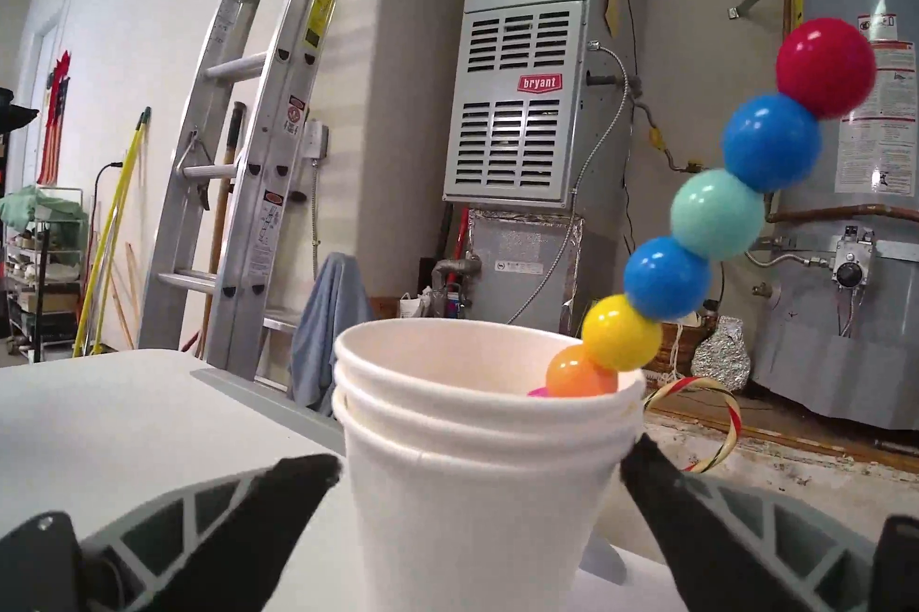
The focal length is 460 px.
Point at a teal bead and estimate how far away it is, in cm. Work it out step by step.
Pixel: (715, 207)
Opposite edges: (679, 190), (752, 243)
Apparent span = √((752 - 679)² + (243 - 190)²) = 90 px
True span ≈ 1.6 cm
Distance = focal length × true span / apparent span = 460 × 1.6 / 90 = 8.2 cm
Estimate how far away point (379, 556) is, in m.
0.114
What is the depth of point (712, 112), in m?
1.541
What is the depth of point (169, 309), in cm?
124.8
